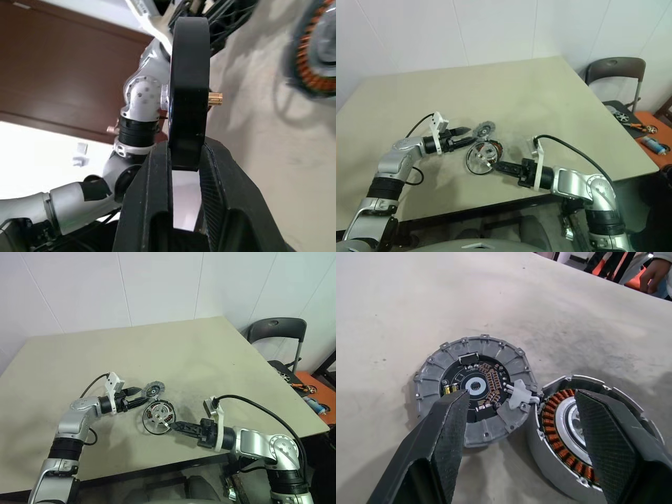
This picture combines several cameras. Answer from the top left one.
- Camera-to-spoked rotor at [190, 79] range? (in cm)
= 8.3
- What distance separates the spot at [309, 160] from the camera? (in cm)
= 15.2
- How long would a straight line from the spoked rotor at [190, 79] to the spot at [15, 219] be? (in cm)
= 28.5
- quick check: the spot at [296, 81] or the spot at [184, 47] closer to cam?
= spot at [184, 47]
- What distance is the spot at [279, 88] from the camera at? (in cm)
= 20.6
- Say whether the spot at [15, 219] sits closer to the lens than the spot at [309, 175] does. Write 1 for yes and 0 for no.
= 0
- how far the spot at [184, 47] from the spot at [309, 175]
(in cm)
= 13.6
